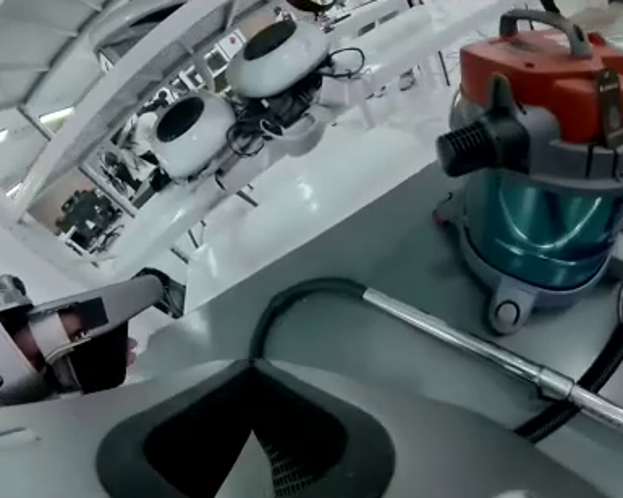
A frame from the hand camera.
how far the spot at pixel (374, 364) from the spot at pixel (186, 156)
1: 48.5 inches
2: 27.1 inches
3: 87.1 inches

2

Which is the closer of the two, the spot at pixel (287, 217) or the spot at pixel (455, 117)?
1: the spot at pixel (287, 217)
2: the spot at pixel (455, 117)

2

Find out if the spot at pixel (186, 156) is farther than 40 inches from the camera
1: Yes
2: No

2

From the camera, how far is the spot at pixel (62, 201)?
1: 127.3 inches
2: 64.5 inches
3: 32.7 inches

1

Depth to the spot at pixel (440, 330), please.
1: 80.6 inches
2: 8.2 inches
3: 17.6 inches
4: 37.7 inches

3

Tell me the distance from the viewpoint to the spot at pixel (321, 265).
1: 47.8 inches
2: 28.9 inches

2

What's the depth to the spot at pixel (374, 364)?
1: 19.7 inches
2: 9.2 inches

1

